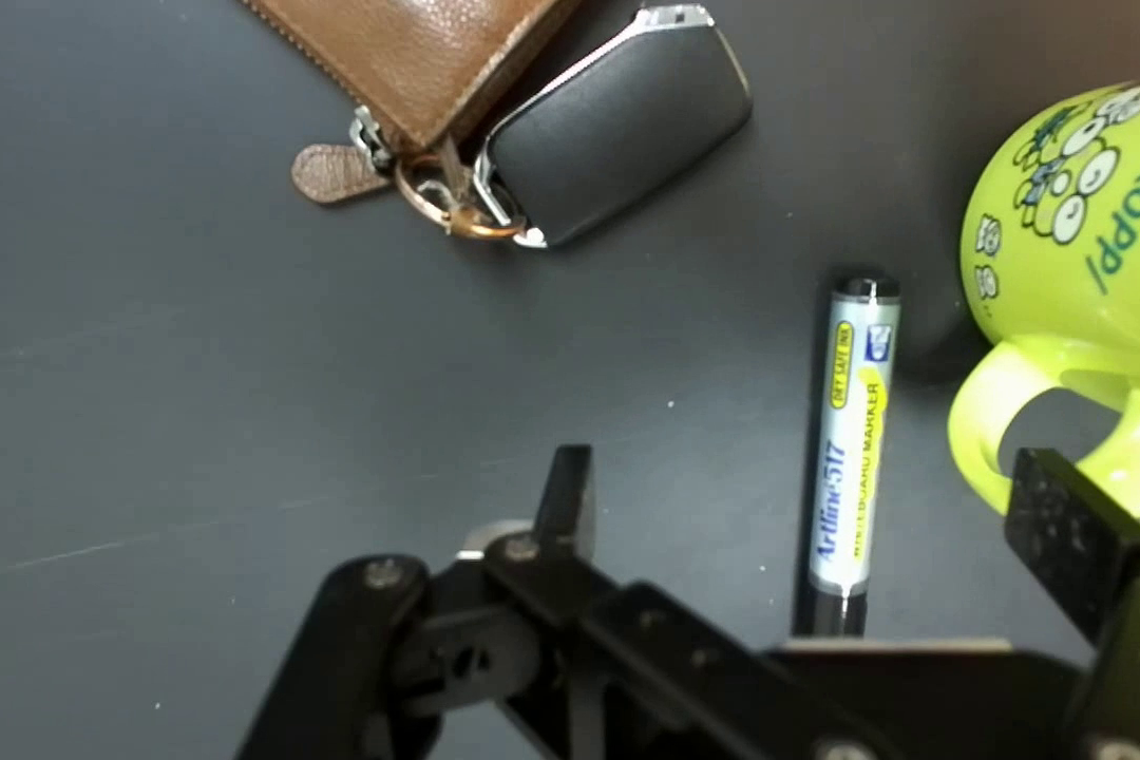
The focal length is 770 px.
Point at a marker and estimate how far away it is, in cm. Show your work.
Position in the image: (866, 299)
Opposite edges: (817, 453), (880, 459)
Apparent size = √((880 - 817)² + (459 - 453)²) = 63 px
Physical size ≈ 1.7 cm
Distance = focal length · physical size / apparent size = 770 · 1.7 / 63 = 20.8 cm
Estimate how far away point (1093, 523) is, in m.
0.130
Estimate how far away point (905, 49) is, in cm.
21.0
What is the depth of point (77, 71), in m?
0.194
